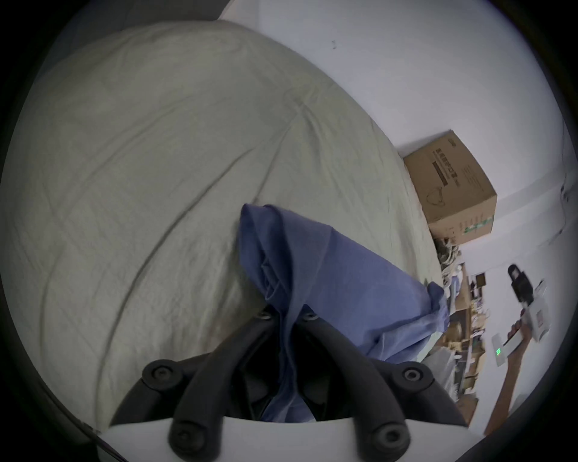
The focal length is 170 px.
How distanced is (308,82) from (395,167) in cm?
44.5

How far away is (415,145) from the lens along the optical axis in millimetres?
886

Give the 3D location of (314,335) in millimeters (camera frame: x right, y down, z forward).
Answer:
(12, 50, 72)

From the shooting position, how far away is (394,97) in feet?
2.138

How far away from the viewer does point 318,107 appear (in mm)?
265

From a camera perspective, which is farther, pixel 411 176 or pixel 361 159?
pixel 411 176

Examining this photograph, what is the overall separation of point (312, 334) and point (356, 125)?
50.4 centimetres

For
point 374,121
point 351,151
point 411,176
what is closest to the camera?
point 351,151

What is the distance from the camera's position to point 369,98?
70.5 centimetres

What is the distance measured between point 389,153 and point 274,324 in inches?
30.97

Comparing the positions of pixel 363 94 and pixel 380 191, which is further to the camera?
pixel 363 94

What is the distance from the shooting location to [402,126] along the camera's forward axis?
31.50 inches

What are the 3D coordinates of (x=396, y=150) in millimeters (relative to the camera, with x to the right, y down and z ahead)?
(724, -551, 926)

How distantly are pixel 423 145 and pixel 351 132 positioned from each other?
3.471ft

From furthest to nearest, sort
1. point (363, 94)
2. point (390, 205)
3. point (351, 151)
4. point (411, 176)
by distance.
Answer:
1. point (411, 176)
2. point (363, 94)
3. point (390, 205)
4. point (351, 151)

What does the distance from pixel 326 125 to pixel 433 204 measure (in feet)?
3.109

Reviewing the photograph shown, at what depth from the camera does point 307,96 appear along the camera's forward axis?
0.258 m

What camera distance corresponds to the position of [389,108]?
72.4 cm

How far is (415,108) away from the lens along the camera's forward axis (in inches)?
25.93

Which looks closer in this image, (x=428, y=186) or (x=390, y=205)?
(x=390, y=205)

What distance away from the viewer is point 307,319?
0.086 m

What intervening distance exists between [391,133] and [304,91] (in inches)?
37.57

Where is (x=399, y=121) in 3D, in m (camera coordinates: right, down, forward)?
(0.687, -0.687, 0.780)
